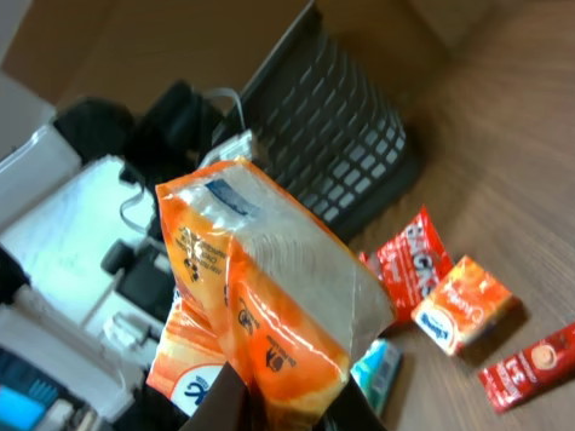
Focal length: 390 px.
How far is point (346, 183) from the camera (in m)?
0.608
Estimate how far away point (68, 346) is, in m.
0.473
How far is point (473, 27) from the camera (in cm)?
76.9
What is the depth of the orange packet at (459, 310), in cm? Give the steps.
Actual size ≈ 7.2 cm
Edge pixels: (432, 337), (493, 277)
Size in the image = √((493 - 432)² + (337 - 277)²) = 86 px
Depth = focal length × actual size / size in the image = 390 × 7.2 / 86 = 32.7 cm
